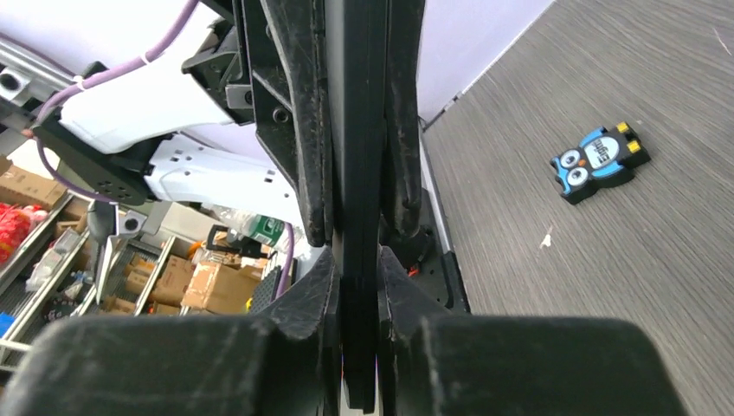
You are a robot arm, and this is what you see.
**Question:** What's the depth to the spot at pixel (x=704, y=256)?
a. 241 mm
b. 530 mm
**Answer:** a.

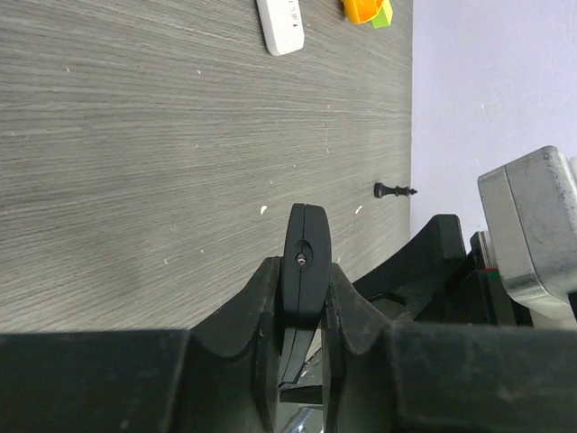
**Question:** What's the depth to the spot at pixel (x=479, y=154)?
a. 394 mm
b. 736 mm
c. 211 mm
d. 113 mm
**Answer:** b.

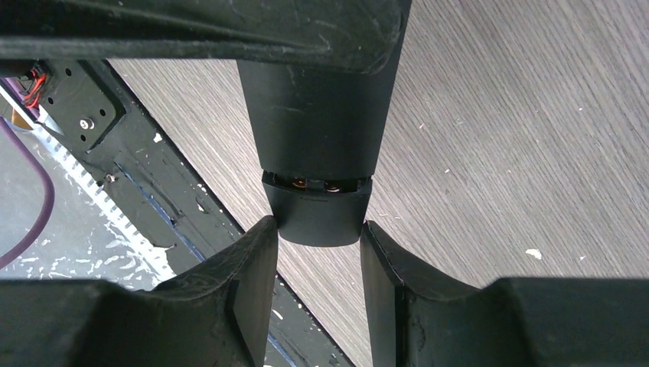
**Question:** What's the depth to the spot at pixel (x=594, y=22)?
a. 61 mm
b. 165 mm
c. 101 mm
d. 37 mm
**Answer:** b.

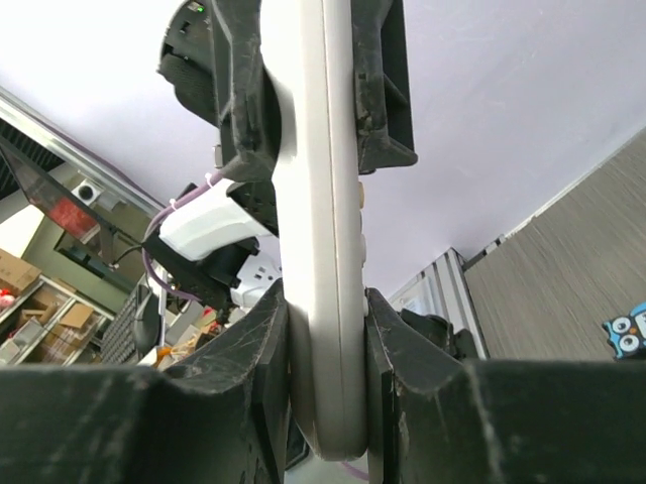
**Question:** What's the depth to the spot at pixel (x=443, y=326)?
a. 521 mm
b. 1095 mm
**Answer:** a.

